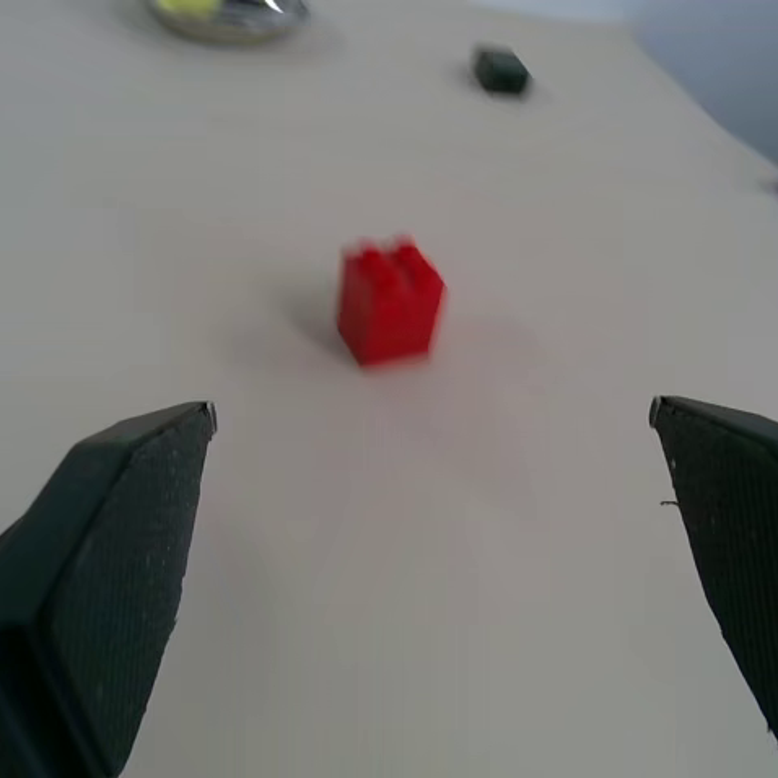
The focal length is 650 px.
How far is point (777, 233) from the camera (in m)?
0.44
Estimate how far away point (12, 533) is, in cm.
6.2
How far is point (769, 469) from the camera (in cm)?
7.3
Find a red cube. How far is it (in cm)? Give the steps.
Pixel: (391, 293)
Edge pixels: (392, 246), (392, 358)
Apparent span = 358 - 246 = 112 px
True span: about 4.3 cm
Depth = focal length * true span / apparent span = 650 * 4.3 / 112 = 25.0 cm
